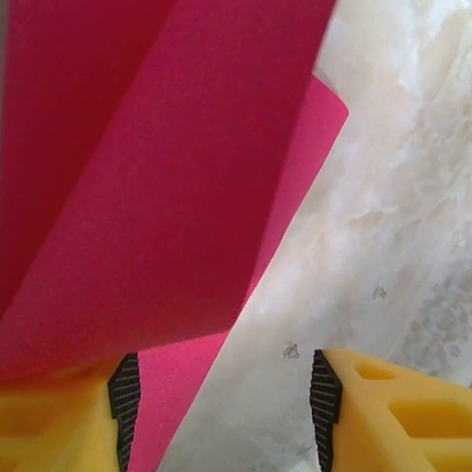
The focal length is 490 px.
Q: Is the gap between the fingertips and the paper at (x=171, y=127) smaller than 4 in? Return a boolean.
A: true
